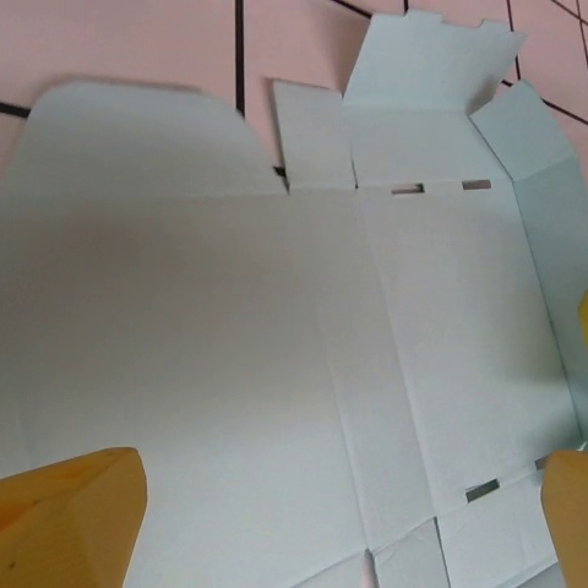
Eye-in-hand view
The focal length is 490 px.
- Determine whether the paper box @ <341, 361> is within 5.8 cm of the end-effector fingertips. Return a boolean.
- false
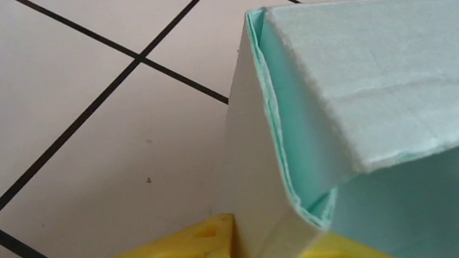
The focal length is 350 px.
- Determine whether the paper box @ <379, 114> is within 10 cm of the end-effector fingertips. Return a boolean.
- true
